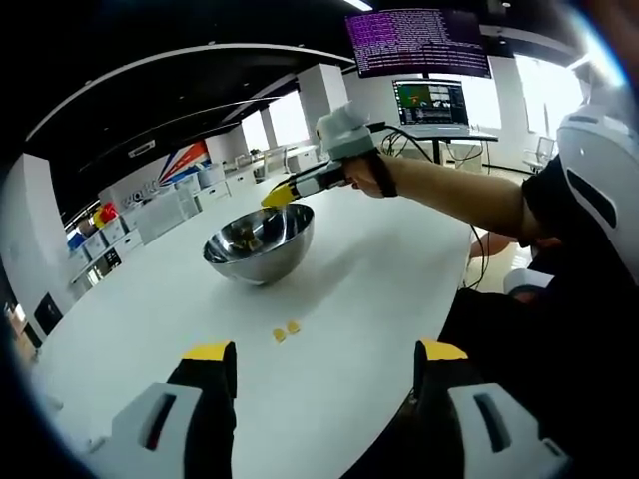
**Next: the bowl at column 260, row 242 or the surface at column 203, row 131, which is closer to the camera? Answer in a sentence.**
The bowl at column 260, row 242 sits closer.

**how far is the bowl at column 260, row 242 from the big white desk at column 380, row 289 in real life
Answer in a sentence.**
That's roughly 23.4 centimetres.

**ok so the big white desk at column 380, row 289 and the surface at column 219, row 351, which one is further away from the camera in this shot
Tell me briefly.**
The big white desk at column 380, row 289, I'd say.

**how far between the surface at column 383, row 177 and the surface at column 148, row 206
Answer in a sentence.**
It's about 147.3 centimetres.

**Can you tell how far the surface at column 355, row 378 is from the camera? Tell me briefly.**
Estimated at 18.1 centimetres.

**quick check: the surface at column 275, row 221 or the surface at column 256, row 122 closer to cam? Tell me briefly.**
Going with the surface at column 275, row 221.

